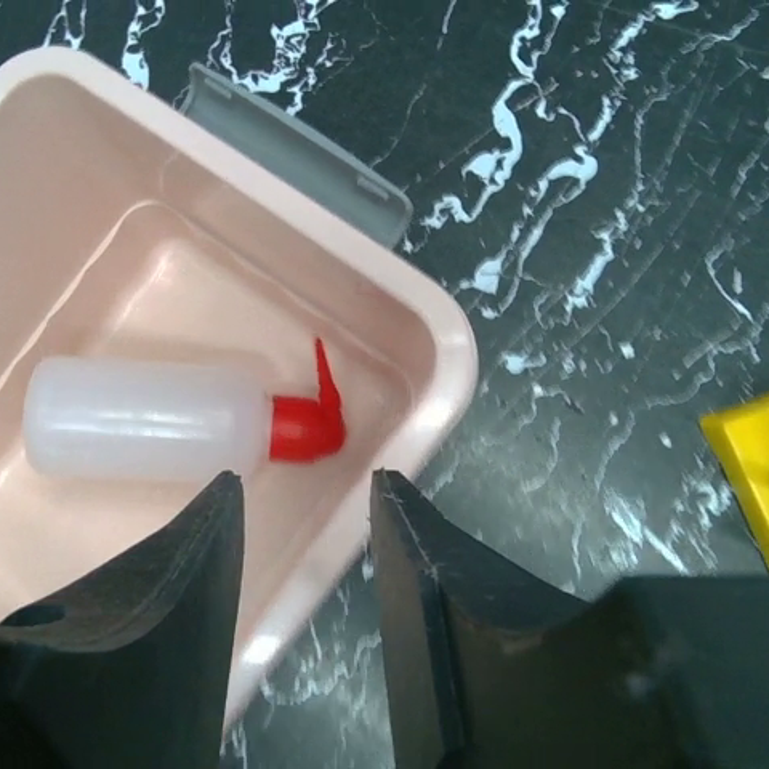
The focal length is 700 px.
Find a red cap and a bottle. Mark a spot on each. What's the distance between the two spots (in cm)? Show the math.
Red cap: at (308, 417), depth ≈ 33.9 cm
Bottle: at (143, 420), depth ≈ 33.4 cm
Offset across the image ≈ 7.9 cm
Depth offset = 33.9 - 33.4 = 0.5 cm
Distance = √(offset across the image² + depth offset²) = √(7.9² + 0.5²) = 7.9 cm
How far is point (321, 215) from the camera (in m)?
0.233
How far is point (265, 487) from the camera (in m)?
0.367
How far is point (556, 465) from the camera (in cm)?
35.1
